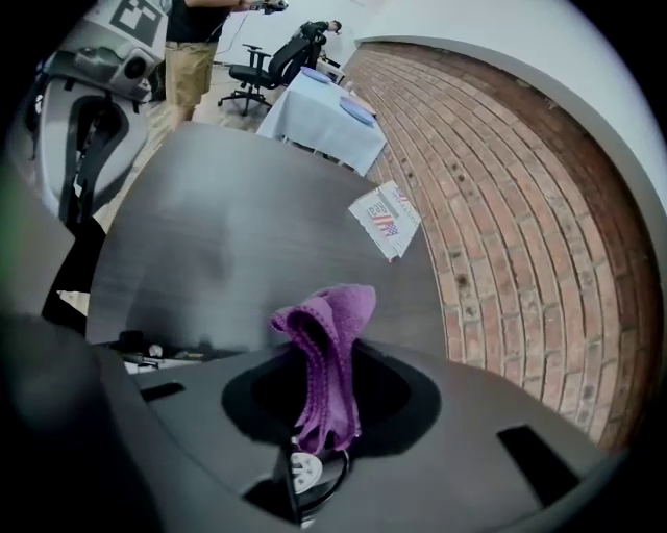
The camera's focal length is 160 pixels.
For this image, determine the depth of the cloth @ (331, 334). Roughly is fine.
8 cm
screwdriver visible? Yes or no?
no
